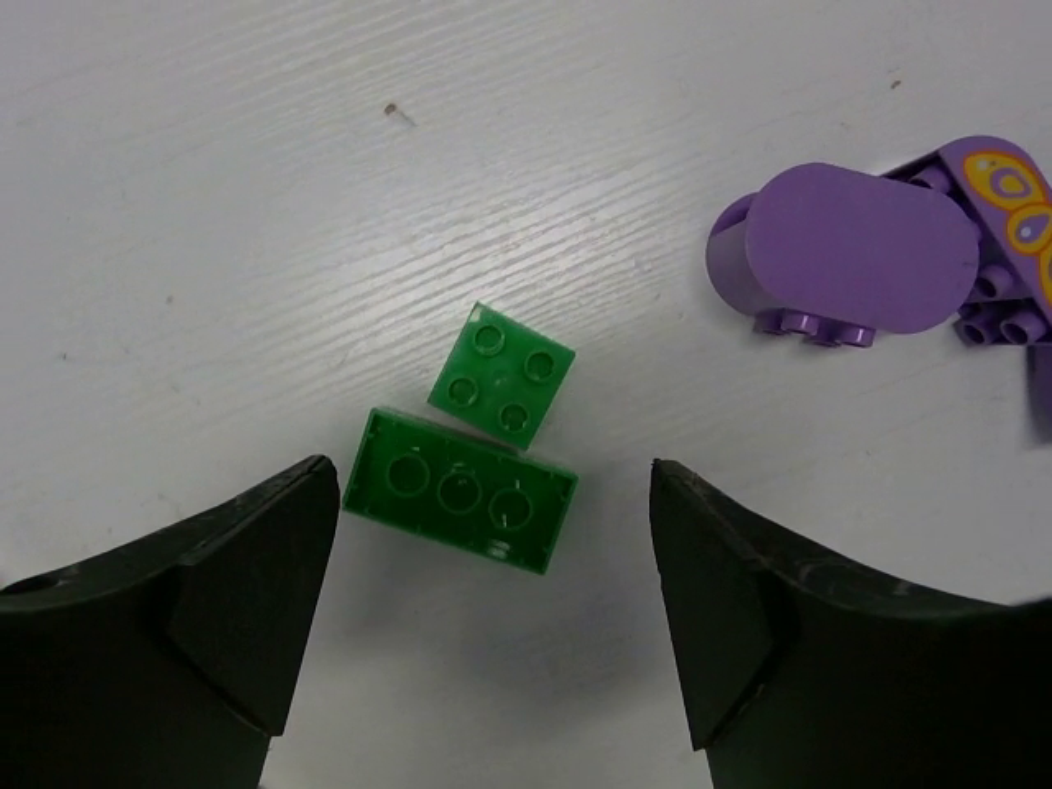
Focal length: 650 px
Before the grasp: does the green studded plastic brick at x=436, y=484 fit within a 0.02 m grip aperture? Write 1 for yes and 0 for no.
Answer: 0
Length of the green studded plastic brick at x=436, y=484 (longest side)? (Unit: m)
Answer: 0.063
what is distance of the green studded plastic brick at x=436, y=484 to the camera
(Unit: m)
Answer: 0.191
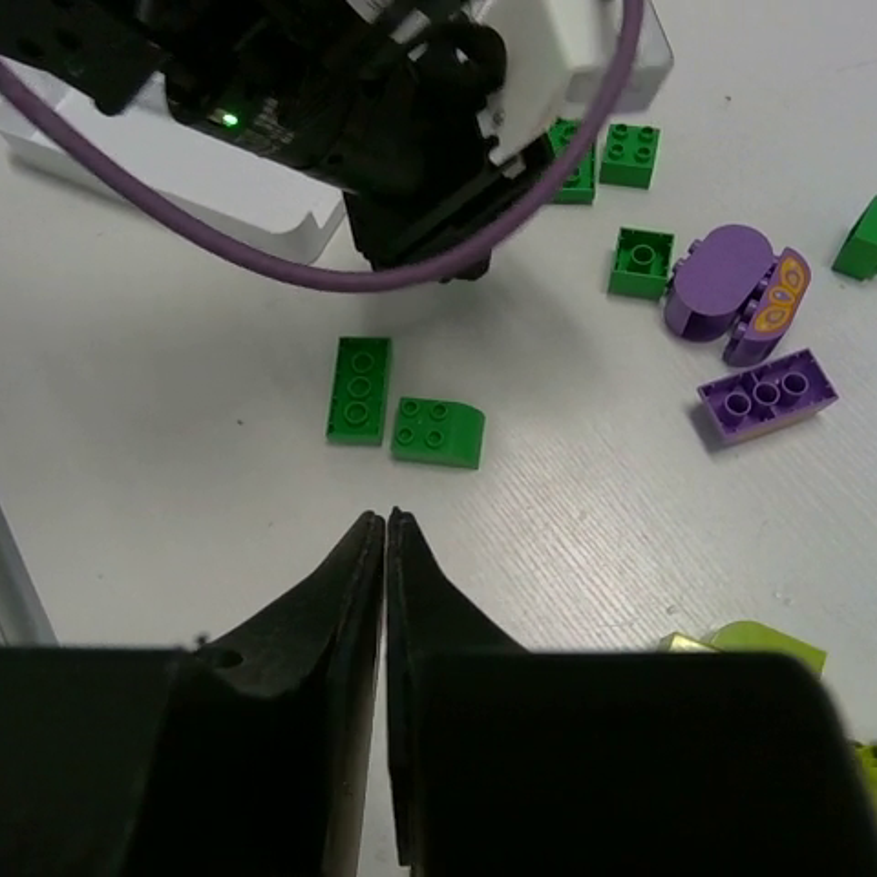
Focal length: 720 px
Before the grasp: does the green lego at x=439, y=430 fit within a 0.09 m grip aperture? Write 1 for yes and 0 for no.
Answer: 1
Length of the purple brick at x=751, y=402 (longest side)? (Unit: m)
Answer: 0.061
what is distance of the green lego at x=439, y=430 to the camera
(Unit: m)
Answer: 0.389
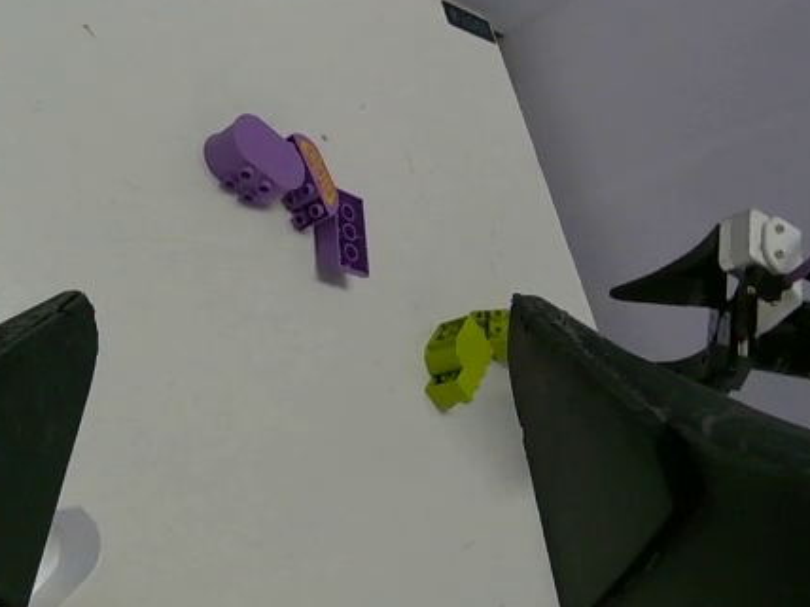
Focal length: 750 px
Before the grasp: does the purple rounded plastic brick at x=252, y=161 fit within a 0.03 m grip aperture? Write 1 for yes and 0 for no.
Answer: 0
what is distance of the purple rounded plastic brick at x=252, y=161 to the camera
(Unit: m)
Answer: 0.476
